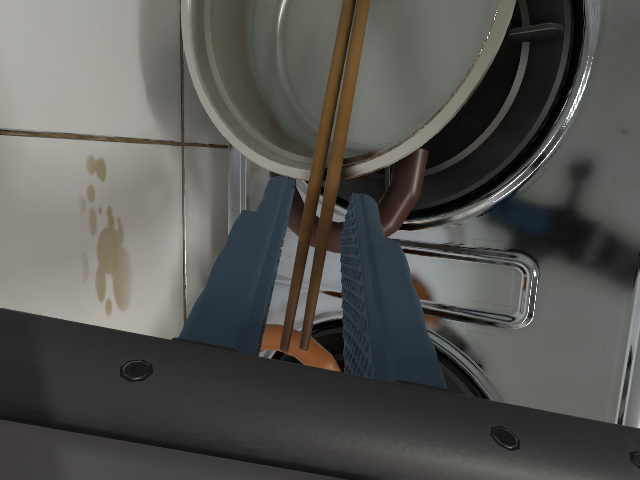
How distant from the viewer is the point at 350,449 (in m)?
0.07

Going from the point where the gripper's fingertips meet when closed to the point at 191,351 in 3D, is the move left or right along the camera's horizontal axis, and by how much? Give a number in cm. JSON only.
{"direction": "left", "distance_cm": 2.0}

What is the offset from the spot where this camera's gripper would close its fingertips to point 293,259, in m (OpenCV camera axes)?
(-0.021, 0.029, 0.180)

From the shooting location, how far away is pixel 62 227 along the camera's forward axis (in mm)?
326

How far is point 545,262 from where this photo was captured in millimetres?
297

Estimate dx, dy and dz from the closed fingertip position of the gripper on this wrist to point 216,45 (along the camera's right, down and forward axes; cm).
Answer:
(-6.2, -10.4, 7.2)

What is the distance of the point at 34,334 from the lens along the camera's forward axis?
7.2 cm

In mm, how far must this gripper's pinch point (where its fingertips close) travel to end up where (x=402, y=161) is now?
56

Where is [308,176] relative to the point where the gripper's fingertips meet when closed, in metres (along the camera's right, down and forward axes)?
(-0.005, -0.020, 0.034)

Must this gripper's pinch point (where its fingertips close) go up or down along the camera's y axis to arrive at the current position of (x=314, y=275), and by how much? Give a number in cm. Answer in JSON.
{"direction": "down", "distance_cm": 2.9}

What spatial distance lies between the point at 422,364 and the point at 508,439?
0.102 feet

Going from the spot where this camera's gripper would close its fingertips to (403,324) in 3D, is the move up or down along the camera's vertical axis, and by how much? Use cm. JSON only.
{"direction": "down", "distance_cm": 3.4}

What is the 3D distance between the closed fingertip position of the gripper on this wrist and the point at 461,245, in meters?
0.15

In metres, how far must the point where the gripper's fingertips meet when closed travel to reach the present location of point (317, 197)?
0.02

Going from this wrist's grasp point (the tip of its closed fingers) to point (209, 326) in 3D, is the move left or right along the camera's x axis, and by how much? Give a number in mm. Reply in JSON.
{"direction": "left", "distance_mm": 23}

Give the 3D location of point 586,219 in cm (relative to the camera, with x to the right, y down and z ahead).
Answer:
(16.2, -1.2, 28.3)

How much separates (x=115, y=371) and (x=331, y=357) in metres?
0.21

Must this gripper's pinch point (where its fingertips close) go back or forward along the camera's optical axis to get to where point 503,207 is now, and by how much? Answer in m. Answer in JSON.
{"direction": "forward", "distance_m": 0.097}

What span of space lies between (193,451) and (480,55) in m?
0.19

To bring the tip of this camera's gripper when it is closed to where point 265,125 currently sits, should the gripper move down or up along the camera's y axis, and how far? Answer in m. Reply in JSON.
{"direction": "up", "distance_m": 0.057}
